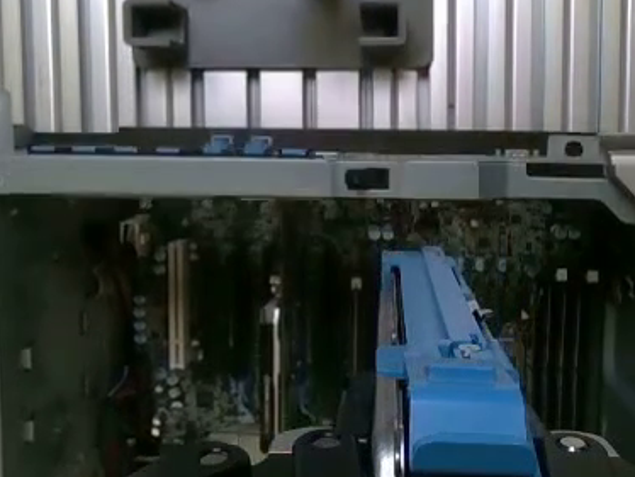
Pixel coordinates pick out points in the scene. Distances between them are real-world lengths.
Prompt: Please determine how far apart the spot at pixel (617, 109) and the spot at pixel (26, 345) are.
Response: 39.0 centimetres

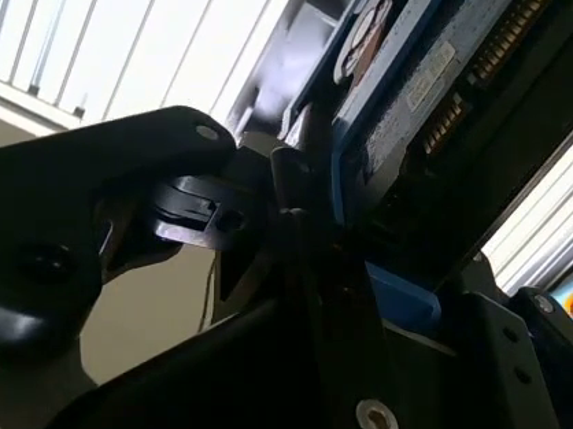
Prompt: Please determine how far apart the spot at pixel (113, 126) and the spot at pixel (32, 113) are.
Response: 45.8 centimetres

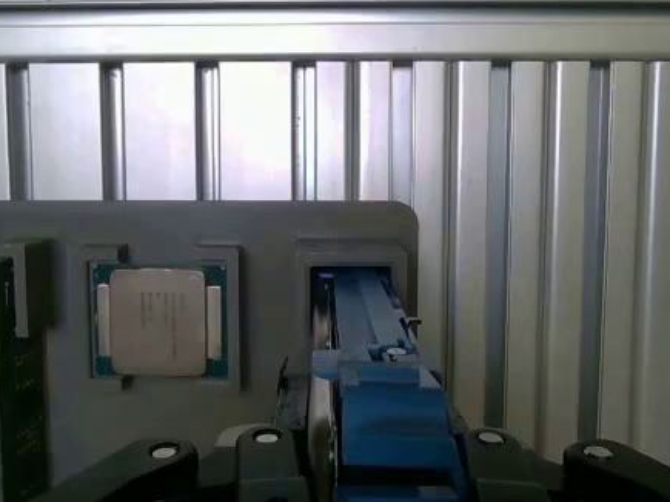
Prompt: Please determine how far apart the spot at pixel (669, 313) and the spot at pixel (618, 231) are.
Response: 4.1 centimetres

